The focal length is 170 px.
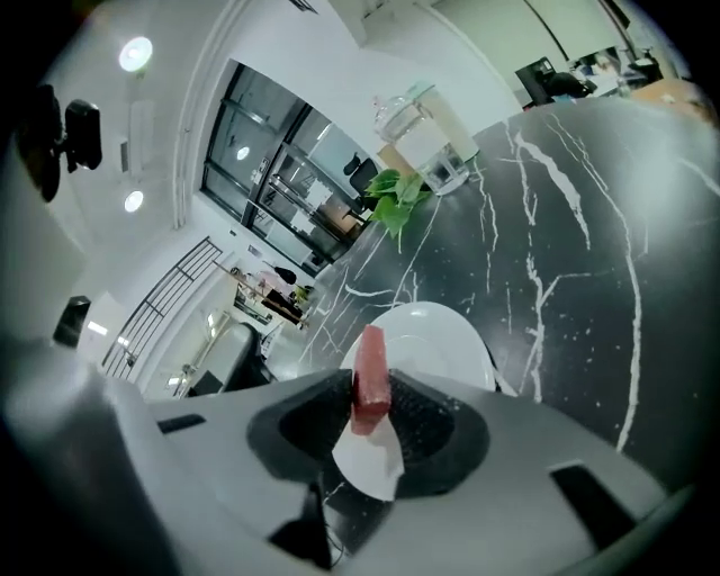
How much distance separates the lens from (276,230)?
4.107 metres

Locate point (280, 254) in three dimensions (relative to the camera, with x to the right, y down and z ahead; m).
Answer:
(-2.417, -0.915, 4.501)

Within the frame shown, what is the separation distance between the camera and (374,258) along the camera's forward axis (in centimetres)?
35.5

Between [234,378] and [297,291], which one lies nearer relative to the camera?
[234,378]

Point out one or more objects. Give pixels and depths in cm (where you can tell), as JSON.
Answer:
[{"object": "meat", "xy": [371, 380]}, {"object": "plate", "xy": [444, 338], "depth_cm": 11.9}]

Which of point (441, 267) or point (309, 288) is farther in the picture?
point (309, 288)

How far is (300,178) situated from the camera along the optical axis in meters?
3.067

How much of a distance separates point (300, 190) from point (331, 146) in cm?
114.5

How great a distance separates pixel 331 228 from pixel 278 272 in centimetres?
180.4

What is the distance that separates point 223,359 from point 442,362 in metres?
0.182

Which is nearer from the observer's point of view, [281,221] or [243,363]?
[243,363]

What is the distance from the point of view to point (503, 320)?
9.6 cm

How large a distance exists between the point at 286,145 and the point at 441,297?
13.026ft

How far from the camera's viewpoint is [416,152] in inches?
9.05

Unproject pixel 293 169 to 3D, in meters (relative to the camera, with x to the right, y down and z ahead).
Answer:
(-1.498, -2.426, 2.946)

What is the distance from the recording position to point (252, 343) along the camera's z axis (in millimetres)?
138

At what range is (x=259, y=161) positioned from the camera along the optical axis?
9.499 feet

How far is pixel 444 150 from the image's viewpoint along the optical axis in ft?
0.716
